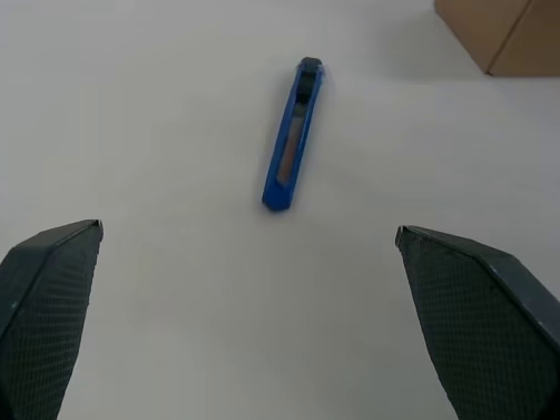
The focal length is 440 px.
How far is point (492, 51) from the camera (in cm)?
27.2
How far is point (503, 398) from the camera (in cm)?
6.5
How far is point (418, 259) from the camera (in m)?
0.095
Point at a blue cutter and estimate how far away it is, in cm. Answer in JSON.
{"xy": [294, 128], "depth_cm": 22.9}
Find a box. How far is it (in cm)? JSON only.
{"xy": [497, 26], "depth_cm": 26.9}
